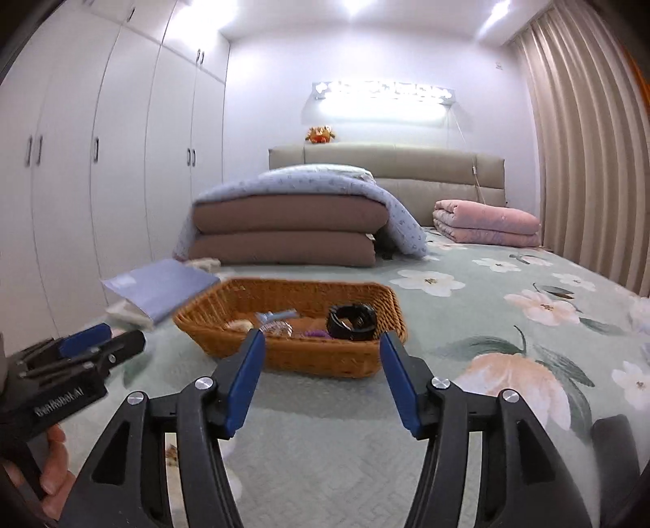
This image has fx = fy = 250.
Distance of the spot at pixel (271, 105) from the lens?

179.6 cm.

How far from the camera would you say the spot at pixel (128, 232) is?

105.5 cm.

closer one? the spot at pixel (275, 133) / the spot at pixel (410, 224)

The spot at pixel (410, 224).

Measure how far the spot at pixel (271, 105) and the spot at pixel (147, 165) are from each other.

121.2 cm.

